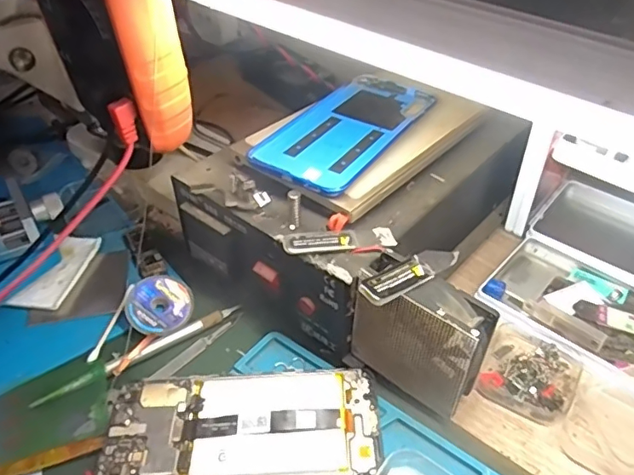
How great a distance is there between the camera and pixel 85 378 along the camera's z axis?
0.367m

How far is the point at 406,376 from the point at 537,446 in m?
0.092

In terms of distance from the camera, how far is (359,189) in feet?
1.155

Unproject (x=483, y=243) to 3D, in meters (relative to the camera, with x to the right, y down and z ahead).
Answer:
(0.150, 0.005, 0.473)

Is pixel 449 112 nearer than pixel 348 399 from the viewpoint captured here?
No

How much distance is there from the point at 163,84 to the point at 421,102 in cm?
22.1

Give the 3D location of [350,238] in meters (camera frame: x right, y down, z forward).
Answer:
(0.022, 0.001, 0.339)

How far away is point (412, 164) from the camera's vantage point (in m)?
0.380

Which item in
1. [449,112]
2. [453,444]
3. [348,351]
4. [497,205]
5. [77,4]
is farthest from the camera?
[497,205]

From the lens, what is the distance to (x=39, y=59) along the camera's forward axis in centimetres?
40.1

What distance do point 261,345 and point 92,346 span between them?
0.384 ft

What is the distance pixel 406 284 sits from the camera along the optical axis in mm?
306

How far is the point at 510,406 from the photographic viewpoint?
1.142 ft

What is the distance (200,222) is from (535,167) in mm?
268

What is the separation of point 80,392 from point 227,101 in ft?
1.175

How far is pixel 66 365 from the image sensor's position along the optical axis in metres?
0.376

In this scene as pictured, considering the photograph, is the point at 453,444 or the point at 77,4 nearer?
the point at 77,4

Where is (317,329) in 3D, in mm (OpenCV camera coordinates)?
(1, 63, 366)

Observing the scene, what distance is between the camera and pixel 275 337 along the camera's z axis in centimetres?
38.5

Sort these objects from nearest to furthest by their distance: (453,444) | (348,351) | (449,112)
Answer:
(453,444)
(348,351)
(449,112)

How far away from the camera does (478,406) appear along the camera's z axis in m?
0.351

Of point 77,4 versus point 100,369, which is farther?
point 100,369

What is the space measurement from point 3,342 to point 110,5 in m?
0.257
